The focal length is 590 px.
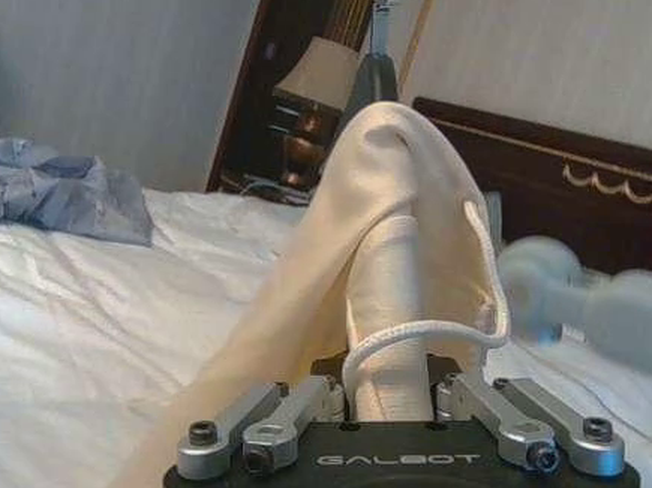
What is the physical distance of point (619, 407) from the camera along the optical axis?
983mm

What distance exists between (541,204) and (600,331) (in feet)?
5.419

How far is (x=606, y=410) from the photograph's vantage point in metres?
0.961

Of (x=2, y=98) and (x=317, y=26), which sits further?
(x=317, y=26)

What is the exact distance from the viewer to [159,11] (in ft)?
11.583

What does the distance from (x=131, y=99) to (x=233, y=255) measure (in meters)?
2.618

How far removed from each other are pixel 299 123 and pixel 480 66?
3.072 feet

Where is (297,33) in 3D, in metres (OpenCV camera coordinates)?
(-0.182, -1.370, 3.830)

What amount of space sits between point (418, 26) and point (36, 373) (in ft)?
8.135

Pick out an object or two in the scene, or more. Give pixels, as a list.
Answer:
- shirt [375, 213]

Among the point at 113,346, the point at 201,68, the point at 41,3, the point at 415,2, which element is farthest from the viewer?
the point at 201,68

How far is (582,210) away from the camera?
1965 millimetres

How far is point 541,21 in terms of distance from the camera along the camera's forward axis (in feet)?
7.275

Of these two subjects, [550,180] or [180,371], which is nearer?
[180,371]

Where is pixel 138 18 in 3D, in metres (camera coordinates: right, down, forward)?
(-1.094, -1.322, 3.475)

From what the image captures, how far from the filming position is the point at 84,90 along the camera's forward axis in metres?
3.447

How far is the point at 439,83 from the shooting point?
2576 mm

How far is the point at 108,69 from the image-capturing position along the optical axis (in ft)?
11.425
